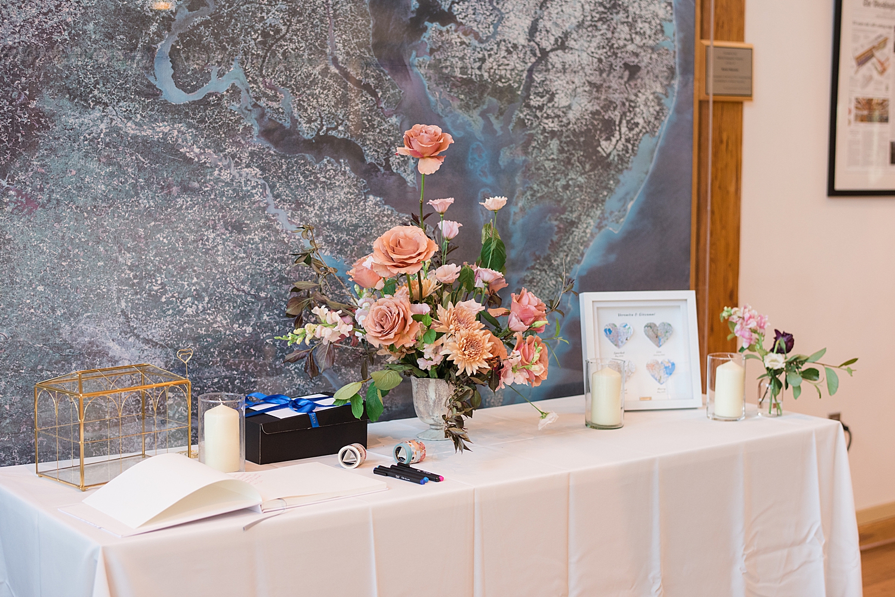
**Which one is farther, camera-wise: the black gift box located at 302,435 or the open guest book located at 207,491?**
the black gift box

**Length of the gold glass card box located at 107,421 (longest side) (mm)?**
265 millimetres

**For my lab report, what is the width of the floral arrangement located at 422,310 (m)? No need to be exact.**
0.46 metres

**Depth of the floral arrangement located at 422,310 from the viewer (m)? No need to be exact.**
2.03 metres

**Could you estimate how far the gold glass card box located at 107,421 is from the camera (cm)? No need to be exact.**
202 centimetres

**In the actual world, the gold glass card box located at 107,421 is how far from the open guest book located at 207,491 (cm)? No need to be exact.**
35 centimetres

